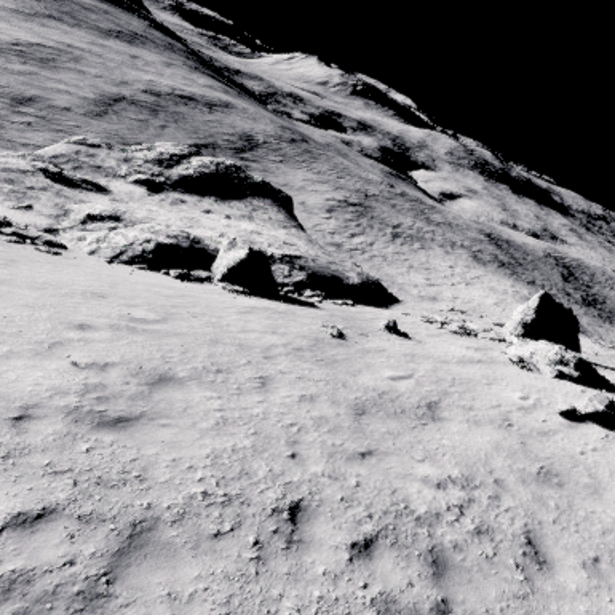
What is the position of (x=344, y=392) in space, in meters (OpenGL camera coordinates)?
(0.90, -1.93, -11.89)

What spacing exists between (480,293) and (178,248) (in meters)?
33.3

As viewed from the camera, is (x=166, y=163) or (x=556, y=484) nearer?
(x=556, y=484)

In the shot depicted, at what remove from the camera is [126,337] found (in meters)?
11.7

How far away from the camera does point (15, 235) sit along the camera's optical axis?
793 inches

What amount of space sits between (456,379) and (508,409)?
1720mm

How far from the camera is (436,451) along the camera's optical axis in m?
10.5

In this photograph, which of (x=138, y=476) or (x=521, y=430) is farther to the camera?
(x=521, y=430)

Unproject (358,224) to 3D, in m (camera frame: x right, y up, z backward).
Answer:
(6.42, 10.22, -61.44)

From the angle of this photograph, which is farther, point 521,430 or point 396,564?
point 521,430

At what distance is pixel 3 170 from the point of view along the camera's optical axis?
2818 centimetres

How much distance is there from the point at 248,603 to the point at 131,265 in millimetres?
17290

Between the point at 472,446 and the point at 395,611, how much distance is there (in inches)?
205

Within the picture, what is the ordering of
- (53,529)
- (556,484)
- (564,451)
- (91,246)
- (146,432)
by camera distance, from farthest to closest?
(91,246) > (564,451) > (556,484) > (146,432) > (53,529)

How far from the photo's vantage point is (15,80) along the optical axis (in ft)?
197

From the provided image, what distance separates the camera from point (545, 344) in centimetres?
1750

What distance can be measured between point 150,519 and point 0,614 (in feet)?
5.86

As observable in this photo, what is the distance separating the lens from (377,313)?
24579mm

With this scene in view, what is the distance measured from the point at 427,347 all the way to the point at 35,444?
42.1 feet

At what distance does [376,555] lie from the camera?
7.18 m

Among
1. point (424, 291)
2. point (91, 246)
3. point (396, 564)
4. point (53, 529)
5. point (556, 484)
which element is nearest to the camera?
point (53, 529)

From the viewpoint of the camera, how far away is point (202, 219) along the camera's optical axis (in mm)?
32303

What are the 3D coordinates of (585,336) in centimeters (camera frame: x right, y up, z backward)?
(2424, -245, -4273)
